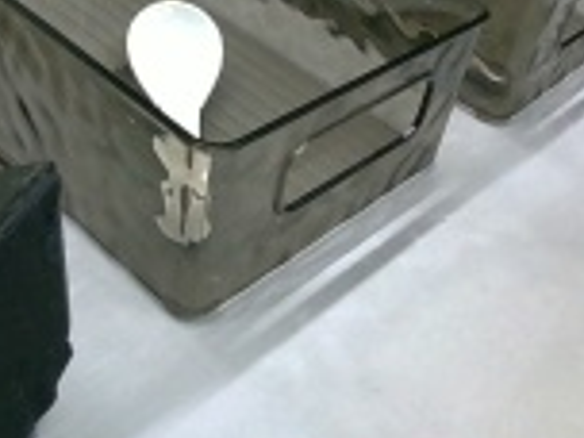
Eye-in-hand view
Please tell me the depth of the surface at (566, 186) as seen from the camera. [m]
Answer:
0.372
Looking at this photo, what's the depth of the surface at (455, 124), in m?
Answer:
0.394
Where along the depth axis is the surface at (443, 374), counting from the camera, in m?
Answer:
0.284
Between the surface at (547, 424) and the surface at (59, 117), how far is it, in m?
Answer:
0.190
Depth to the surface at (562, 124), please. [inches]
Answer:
16.1
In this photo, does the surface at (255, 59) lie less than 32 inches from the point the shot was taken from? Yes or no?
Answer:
Yes
